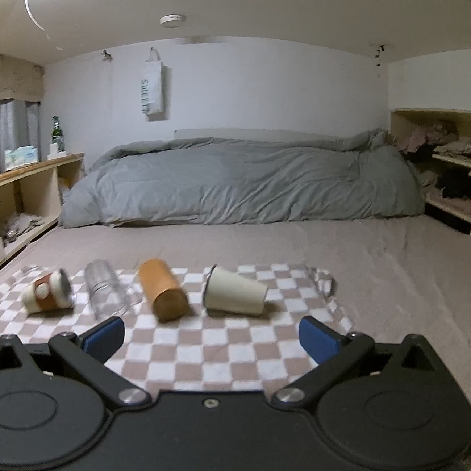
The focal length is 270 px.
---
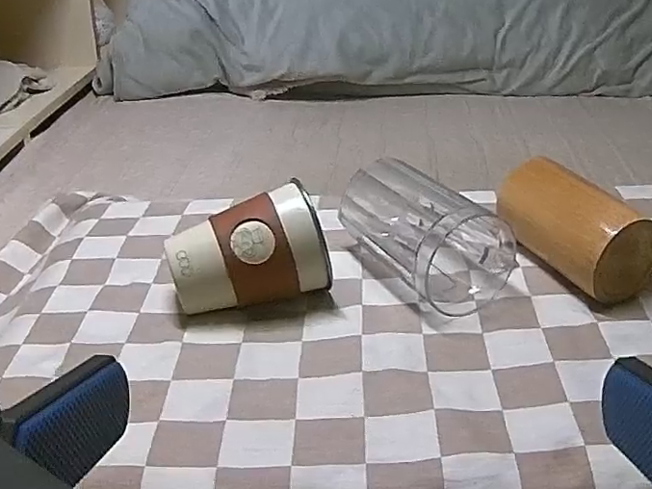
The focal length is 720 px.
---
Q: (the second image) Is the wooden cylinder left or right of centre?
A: right
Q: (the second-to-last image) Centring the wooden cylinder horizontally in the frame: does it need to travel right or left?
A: right
